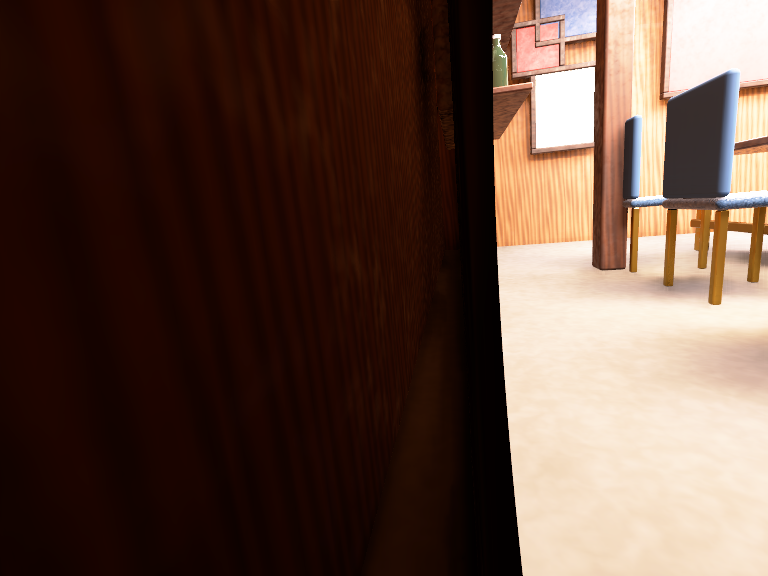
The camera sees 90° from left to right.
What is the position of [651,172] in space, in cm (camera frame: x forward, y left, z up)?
(393.1, -273.4, 118.1)

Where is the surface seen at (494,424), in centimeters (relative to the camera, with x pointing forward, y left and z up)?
(2.8, -0.8, -1.0)

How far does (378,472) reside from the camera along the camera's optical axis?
0.71 metres

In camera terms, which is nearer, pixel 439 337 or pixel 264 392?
pixel 264 392

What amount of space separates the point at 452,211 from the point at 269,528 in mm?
4279

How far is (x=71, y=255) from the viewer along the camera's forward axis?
6.70 inches

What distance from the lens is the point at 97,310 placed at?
0.593 feet

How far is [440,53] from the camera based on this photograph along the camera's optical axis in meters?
1.72

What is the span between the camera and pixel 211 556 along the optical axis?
0.821 ft

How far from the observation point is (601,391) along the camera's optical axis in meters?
1.03

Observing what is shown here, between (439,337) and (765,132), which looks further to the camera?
(765,132)

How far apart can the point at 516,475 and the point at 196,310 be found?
715 millimetres

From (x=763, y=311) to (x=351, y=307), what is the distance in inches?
70.81

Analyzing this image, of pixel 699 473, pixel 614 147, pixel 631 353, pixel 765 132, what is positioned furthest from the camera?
pixel 765 132

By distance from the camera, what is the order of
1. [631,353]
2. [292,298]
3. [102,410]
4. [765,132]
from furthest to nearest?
[765,132], [631,353], [292,298], [102,410]

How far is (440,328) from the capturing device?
1671mm

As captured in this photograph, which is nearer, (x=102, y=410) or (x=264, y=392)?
(x=102, y=410)

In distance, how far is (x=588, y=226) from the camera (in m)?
4.15

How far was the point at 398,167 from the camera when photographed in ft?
3.80

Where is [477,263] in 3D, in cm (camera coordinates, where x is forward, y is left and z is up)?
(4.2, -1.0, 0.3)

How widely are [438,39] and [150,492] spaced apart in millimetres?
1972

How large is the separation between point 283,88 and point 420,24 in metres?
2.48

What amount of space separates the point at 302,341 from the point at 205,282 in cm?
16.5
